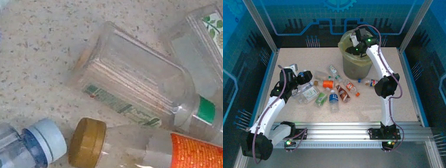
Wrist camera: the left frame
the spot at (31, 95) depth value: 30.2 centimeters.
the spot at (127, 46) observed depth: 29.0 centimeters.
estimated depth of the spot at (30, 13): 32.6 centimeters.
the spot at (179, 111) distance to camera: 30.0 centimeters.
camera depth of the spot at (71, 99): 31.6 centimeters.
